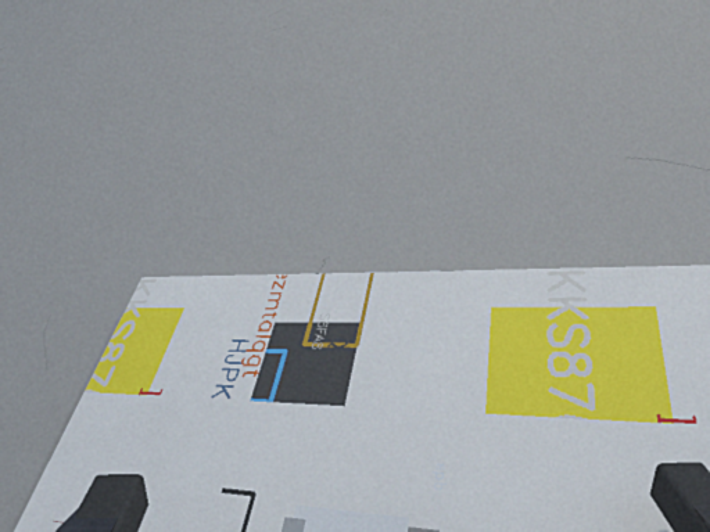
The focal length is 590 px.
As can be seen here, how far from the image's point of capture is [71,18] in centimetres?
43.8

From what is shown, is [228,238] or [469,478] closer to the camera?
[469,478]

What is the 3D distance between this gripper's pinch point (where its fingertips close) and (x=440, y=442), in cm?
3.2

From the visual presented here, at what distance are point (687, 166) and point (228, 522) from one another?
0.585 ft

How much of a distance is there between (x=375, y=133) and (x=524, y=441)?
0.497ft

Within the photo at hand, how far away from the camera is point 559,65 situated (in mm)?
249

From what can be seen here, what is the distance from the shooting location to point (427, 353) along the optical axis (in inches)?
6.45

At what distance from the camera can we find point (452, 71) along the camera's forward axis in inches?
10.49

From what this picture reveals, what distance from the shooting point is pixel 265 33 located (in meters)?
0.34

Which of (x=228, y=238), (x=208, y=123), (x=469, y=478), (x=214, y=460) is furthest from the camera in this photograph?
(x=208, y=123)

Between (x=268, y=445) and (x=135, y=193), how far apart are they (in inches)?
6.26

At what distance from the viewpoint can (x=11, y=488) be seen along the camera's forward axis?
0.19 m

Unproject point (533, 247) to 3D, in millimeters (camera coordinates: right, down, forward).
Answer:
(58, -6, 192)

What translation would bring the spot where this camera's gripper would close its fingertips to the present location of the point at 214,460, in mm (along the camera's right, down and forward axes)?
(-47, 10, 43)

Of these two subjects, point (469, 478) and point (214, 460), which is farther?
point (214, 460)

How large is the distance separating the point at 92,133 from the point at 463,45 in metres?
0.20

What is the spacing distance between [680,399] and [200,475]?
12.1 centimetres

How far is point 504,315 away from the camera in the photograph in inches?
6.51

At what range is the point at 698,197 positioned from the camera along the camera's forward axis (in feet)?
0.61

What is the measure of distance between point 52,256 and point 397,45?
0.619 feet

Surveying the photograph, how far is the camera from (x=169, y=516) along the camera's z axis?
0.504ft

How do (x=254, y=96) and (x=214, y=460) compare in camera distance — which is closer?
(x=214, y=460)

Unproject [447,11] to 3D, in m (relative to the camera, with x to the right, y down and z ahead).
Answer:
(0.047, -0.129, 0.301)

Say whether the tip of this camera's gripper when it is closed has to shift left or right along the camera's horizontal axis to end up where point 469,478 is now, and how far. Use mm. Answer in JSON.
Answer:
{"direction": "right", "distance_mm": 18}

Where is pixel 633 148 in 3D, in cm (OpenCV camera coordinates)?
(9.7, -4.1, 20.8)

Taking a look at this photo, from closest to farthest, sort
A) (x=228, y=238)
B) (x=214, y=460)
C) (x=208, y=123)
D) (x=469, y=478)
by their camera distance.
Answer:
1. (x=469, y=478)
2. (x=214, y=460)
3. (x=228, y=238)
4. (x=208, y=123)
